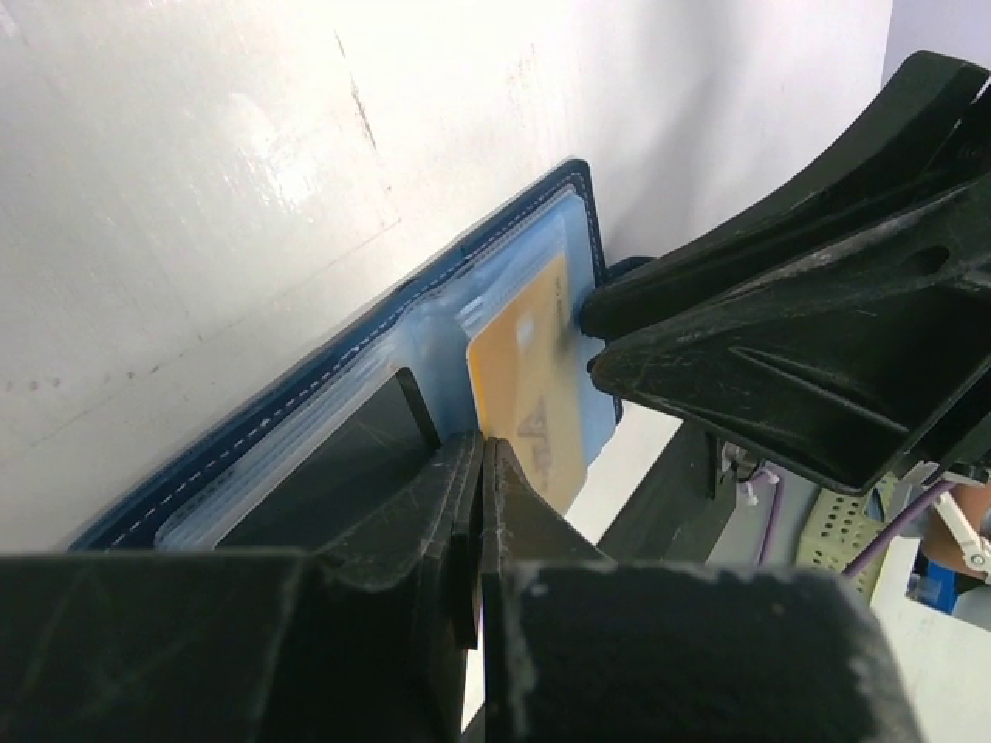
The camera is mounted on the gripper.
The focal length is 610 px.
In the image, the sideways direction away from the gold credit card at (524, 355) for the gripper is left.
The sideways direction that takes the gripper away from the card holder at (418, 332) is right.
